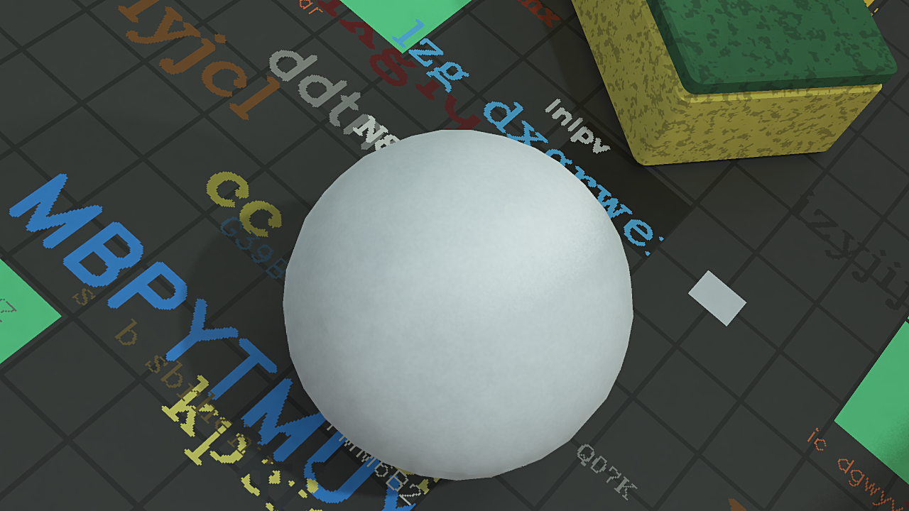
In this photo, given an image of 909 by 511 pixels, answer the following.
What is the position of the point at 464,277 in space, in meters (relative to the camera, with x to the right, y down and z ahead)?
(0.002, 0.004, 0.237)

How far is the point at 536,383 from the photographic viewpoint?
24.2cm

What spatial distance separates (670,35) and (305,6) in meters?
0.089

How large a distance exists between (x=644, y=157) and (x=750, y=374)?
5.9 cm

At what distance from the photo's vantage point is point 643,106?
33.8cm

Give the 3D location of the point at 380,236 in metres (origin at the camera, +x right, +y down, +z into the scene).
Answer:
(-0.013, -0.003, 0.242)

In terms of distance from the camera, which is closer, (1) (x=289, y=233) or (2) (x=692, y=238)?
(1) (x=289, y=233)

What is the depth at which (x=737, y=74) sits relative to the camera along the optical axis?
321 millimetres

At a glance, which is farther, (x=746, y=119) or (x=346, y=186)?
(x=746, y=119)

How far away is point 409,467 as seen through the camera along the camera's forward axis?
0.846 feet

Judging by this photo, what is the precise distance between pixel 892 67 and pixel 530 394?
0.150 m

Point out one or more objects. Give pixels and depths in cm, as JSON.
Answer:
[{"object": "ball", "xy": [458, 304], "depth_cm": 23.6}]

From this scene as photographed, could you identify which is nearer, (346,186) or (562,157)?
(346,186)

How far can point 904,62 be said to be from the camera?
39.5 centimetres

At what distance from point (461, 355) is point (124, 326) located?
0.083 m

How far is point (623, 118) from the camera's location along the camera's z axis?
13.67 inches

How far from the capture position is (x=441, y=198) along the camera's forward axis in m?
0.243

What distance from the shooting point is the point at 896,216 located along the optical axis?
1.191 feet
